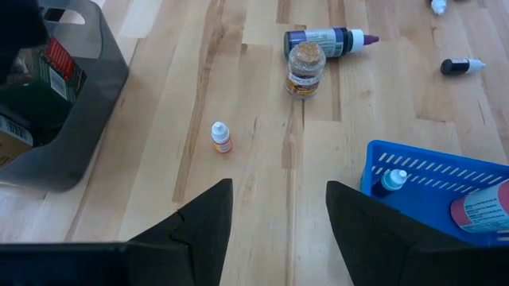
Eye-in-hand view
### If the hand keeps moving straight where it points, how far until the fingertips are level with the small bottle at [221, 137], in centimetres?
Approximately 14.4 centimetres

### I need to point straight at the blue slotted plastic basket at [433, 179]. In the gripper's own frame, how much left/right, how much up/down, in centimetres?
Right: 15.9 centimetres; down: 5.8 centimetres

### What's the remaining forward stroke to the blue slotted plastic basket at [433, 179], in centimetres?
Approximately 12.3 centimetres

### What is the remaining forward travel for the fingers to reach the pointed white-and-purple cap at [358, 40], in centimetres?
Approximately 24.7 centimetres

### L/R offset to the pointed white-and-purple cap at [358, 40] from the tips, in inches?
Right: 4.5 inches

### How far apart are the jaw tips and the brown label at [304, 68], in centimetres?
Approximately 19.3 centimetres

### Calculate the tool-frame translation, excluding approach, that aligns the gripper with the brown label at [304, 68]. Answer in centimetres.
Right: 3.9 centimetres; up: 3.9 centimetres

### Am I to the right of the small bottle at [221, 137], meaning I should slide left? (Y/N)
Y

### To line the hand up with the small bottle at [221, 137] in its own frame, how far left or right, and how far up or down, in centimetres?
Left: 4.5 centimetres; down: 2.4 centimetres

